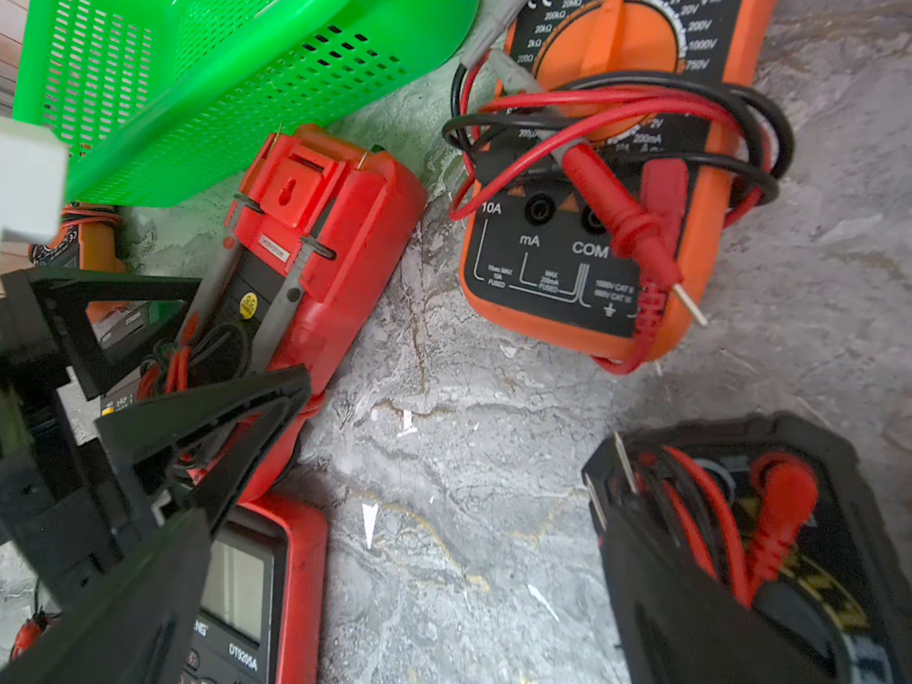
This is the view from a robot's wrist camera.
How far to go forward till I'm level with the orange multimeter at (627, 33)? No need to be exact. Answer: about 94 millimetres
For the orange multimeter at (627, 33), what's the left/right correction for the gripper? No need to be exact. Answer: 66 millimetres right
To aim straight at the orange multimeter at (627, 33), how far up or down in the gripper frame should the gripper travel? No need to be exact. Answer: 90 millimetres up
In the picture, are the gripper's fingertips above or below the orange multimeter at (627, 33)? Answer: below
